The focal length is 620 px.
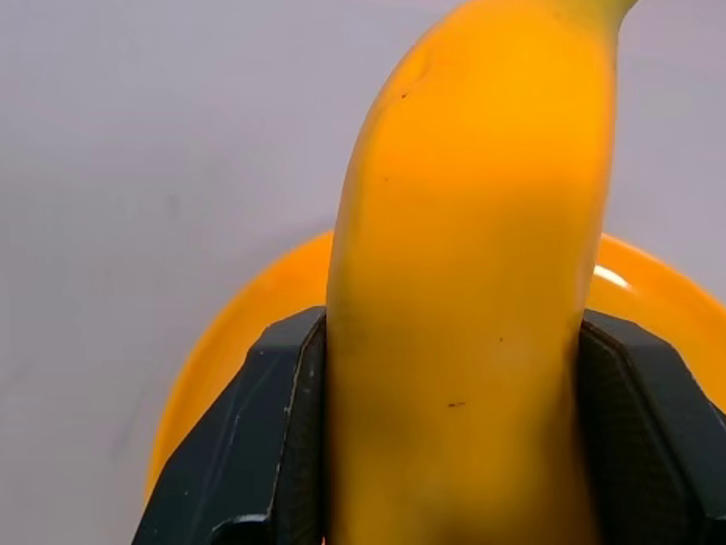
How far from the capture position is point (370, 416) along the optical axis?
0.080 m

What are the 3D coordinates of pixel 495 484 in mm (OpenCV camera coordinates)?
(16, 26, 75)

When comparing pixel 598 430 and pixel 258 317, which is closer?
pixel 598 430

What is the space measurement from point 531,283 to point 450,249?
1.2 cm

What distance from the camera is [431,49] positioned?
0.096m

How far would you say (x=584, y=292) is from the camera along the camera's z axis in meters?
0.087

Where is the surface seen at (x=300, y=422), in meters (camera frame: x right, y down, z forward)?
(-0.007, 0.017, 0.072)

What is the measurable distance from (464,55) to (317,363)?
50mm

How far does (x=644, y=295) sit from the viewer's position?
0.232 m

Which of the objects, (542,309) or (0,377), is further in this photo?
(0,377)

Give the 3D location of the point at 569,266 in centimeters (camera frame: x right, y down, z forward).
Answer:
(2.9, -0.1, 8.5)

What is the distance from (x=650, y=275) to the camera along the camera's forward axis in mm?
234

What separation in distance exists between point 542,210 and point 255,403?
0.046 meters

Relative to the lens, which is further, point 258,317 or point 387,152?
point 258,317

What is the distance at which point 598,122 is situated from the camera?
0.295ft

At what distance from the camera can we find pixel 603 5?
0.316ft

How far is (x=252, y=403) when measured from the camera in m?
0.070

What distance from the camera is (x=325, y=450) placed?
0.083m

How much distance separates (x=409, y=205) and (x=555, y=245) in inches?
0.82

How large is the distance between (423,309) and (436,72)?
38mm
